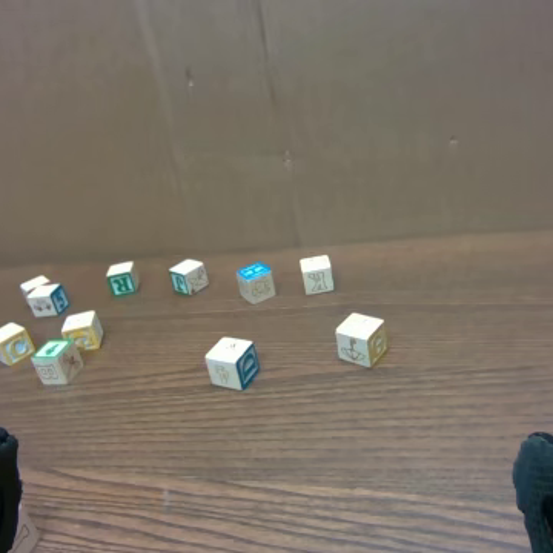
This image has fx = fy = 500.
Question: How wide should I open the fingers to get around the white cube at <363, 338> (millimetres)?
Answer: 40 mm

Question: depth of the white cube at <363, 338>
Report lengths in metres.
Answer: 0.395 m

